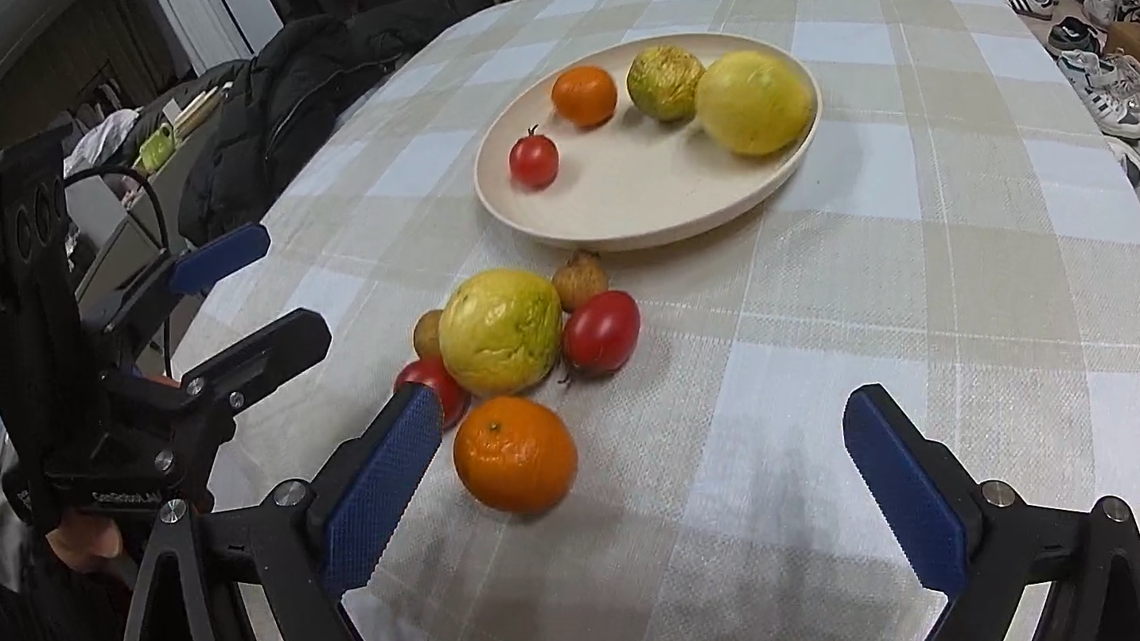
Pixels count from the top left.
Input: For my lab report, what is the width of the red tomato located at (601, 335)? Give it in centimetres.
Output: Maybe 2.7 cm.
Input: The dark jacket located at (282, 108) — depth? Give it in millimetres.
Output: Looks like 633 mm.
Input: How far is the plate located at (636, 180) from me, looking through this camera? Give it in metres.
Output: 0.261 m.
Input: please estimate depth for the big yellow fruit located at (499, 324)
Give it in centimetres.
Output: Somewhere near 16.9 cm.
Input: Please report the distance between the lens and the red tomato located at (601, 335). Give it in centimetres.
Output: Its depth is about 18.0 cm.
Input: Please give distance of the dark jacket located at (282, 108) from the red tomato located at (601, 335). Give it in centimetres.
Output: Best guess: 79.5 cm.
